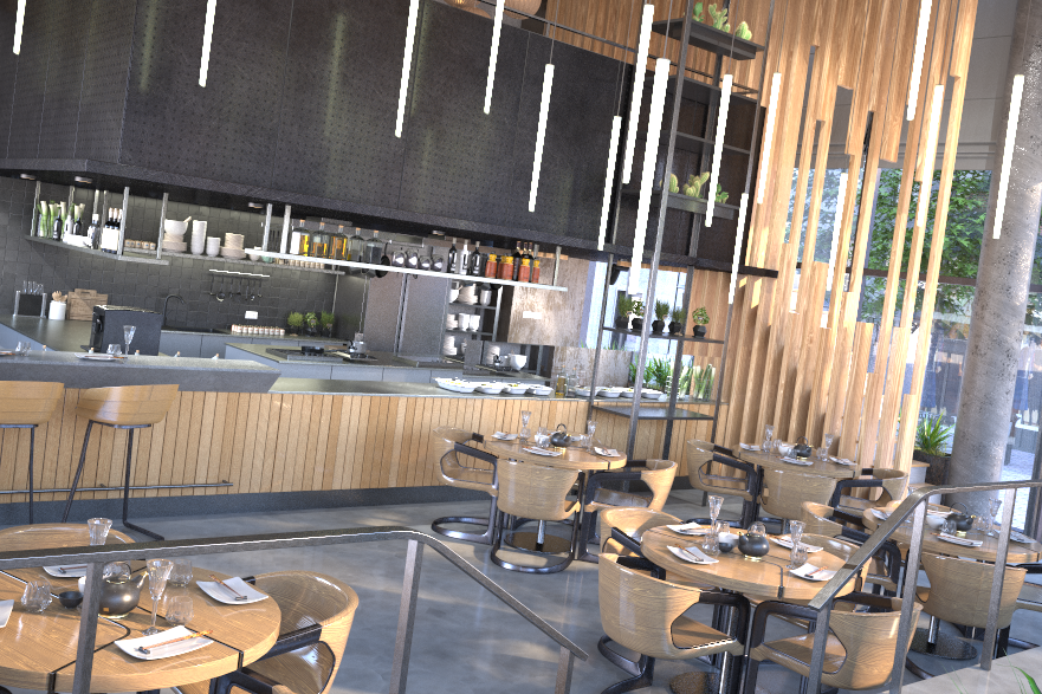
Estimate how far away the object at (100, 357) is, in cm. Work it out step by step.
Opposite edges: (75, 356), (124, 359)
True span ≈ 32.6 cm
Span in the image = √((124 - 75)² + (359 - 356)²) = 49 px
Focal length ≈ 1050 px
Depth = focal length × true span / span in the image = 1050 × 32.6 / 49 = 698.6 cm
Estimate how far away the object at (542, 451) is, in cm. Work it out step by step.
Opposite edges: (522, 449), (562, 454)
True span ≈ 29.5 cm
Span in the image = √((562 - 522)² + (454 - 449)²) = 40 px
Depth = focal length × true span / span in the image = 1050 × 29.5 / 40 = 774.4 cm
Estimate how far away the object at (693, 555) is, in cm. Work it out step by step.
Opposite edges: (667, 547), (718, 562)
True span ≈ 26.6 cm
Span in the image = √((718 - 667)² + (562 - 547)²) = 53 px
Depth = focal length × true span / span in the image = 1050 × 26.6 / 53 = 527.0 cm
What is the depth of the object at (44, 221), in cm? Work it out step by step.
Opposite edges: (44, 201), (43, 237)
True span ≈ 36.9 cm
Span in the image = √((44 - 43)² + (237 - 201)²) = 36 px
Depth = focal length × true span / span in the image = 1050 × 36.9 / 36 = 1076.2 cm
